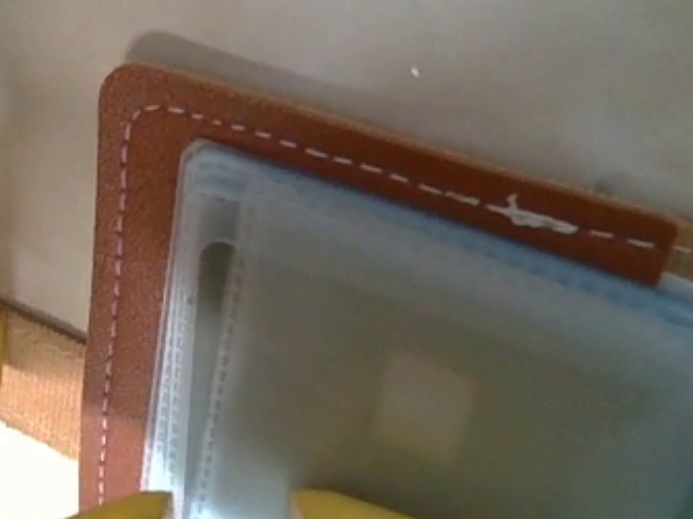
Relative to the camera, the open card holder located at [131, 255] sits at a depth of 95 millimeters.
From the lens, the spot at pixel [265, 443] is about 97 millimeters away.
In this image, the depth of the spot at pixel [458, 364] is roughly 84 millimeters.
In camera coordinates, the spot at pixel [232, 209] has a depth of 86 millimeters.
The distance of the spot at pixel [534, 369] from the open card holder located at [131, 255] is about 47 millimeters.
